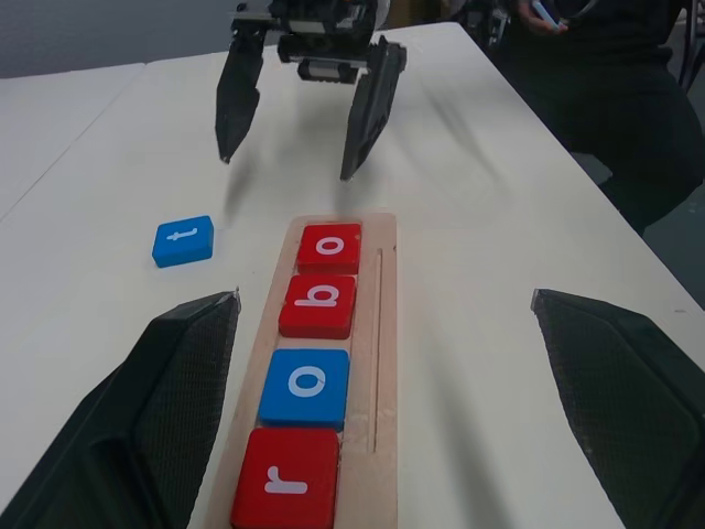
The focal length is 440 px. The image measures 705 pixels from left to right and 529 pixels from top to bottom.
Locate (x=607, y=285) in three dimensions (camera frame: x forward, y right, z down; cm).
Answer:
(20.0, 11.9, 0.9)

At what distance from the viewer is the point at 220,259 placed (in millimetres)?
238

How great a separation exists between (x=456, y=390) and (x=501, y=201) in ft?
0.431

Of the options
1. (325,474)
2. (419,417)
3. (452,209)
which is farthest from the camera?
(452,209)

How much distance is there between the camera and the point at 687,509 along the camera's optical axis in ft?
0.198

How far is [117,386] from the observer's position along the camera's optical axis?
0.064 metres

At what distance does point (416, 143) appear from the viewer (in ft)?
1.034

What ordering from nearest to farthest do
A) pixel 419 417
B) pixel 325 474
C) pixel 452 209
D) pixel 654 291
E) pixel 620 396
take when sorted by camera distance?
pixel 620 396, pixel 325 474, pixel 419 417, pixel 654 291, pixel 452 209

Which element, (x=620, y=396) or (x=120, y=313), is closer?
(x=620, y=396)

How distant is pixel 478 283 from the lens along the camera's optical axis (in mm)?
206

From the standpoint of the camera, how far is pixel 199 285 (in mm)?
225

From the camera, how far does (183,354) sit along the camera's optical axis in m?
0.073

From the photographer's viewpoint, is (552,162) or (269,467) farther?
(552,162)

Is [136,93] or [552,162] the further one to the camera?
[136,93]

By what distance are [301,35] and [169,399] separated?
23.9 cm

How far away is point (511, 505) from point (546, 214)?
0.524 feet

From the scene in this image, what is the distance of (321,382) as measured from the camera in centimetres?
16.2

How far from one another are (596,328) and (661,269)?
0.537 ft

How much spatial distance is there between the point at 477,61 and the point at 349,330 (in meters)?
0.366

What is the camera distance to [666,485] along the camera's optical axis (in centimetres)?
6.3

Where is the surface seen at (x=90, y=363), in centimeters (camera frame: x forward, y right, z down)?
(19.5, -11.8, 4.4)

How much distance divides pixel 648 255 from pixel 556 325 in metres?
0.157

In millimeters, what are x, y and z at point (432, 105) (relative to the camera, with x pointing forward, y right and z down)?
(364, 68, -136)
